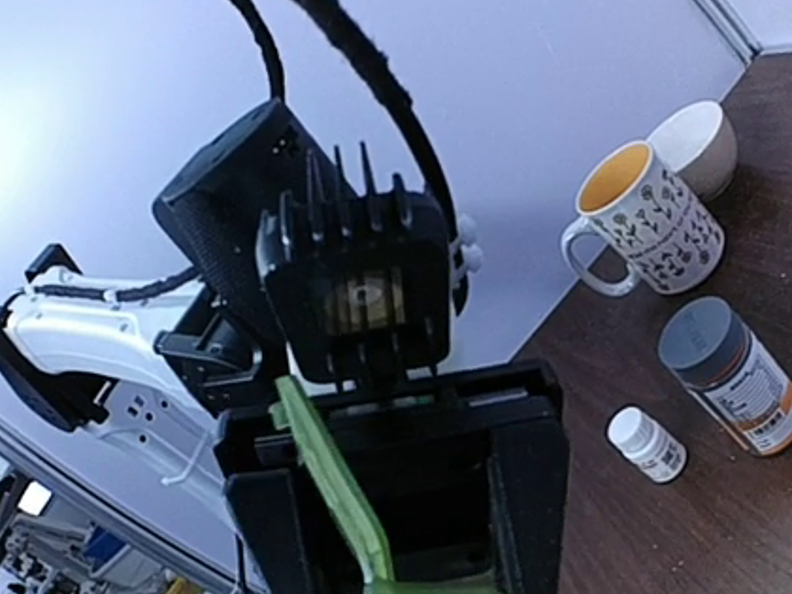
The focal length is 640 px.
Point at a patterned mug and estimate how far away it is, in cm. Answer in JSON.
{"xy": [632, 200], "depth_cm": 49.8}
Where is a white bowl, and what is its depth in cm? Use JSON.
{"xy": [694, 140], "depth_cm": 58.8}
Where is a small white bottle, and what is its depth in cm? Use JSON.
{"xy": [632, 432], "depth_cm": 41.2}
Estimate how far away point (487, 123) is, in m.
0.72
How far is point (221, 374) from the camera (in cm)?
28.0
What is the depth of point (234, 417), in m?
0.17
